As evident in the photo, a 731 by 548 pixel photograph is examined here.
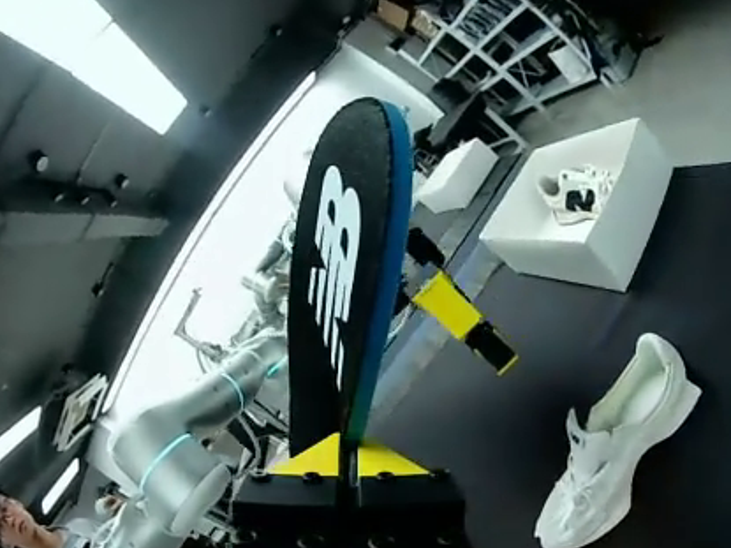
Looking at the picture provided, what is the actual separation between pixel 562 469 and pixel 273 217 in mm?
4600

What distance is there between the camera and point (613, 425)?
0.36 metres

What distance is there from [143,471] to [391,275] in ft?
1.64

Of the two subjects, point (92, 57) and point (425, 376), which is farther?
point (92, 57)

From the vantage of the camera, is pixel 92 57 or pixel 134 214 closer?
pixel 92 57

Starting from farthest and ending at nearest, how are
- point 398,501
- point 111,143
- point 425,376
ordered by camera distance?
point 111,143 > point 425,376 > point 398,501

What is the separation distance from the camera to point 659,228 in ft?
1.68

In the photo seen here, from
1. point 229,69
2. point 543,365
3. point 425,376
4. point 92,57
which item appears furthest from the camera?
point 229,69

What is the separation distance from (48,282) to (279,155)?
3283 millimetres

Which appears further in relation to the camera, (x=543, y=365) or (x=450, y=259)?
(x=450, y=259)

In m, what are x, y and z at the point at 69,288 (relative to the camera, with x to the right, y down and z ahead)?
(-3.579, 0.101, 3.437)

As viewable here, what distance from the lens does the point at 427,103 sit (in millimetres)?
4700

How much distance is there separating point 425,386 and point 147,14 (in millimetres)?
3271

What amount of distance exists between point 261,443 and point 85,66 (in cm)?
229.9

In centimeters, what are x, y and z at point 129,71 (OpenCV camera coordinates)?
(-115.8, -104.5, 137.1)

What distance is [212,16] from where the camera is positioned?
9.338 feet

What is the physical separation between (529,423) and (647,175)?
49.7 cm

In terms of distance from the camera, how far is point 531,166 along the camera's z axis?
0.85 meters

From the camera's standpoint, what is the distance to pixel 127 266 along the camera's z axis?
4449 millimetres

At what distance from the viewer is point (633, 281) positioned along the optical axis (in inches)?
20.40

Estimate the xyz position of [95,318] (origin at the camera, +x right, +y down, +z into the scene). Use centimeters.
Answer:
(-399.4, 58.7, 440.9)

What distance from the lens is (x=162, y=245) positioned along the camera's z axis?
451.7cm

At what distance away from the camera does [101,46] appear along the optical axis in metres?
1.06
